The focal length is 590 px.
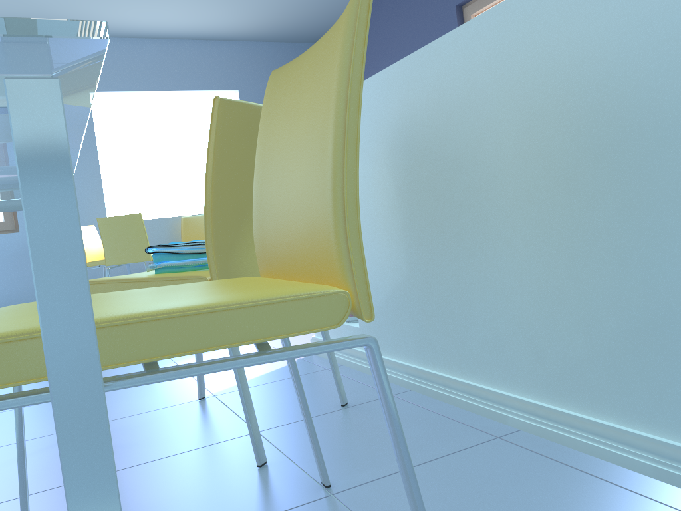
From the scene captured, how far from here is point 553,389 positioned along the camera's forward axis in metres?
1.07

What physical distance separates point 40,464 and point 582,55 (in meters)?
1.33

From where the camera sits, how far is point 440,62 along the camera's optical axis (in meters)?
1.24

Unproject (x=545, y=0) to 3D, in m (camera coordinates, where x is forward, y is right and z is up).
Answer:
(0.97, 0.34, 0.42)

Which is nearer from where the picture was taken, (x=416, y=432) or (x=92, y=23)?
(x=92, y=23)

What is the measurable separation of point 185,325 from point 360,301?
0.19 m

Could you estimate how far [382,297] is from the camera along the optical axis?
1.59 metres

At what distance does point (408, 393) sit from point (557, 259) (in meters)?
0.60

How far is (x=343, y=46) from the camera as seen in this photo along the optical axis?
2.12 feet

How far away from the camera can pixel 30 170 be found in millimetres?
370

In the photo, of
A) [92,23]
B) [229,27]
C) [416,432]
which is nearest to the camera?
[92,23]

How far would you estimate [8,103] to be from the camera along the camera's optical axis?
0.36 metres

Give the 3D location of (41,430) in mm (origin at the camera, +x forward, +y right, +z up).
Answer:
(1534, -778, -454)

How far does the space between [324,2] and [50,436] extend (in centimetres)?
494

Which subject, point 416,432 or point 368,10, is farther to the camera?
point 416,432

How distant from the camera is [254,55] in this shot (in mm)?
6362

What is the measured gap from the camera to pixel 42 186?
0.37 m

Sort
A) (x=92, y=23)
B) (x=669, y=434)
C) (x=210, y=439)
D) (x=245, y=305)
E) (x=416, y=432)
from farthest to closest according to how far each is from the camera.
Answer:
(x=210, y=439) → (x=416, y=432) → (x=669, y=434) → (x=245, y=305) → (x=92, y=23)

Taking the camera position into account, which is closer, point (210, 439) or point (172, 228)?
point (210, 439)

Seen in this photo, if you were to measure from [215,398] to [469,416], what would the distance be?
0.73m

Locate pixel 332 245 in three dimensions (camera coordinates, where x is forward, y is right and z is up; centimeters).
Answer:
(65, -1, 1)

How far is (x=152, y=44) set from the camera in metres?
5.90

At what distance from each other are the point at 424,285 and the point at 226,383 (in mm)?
740
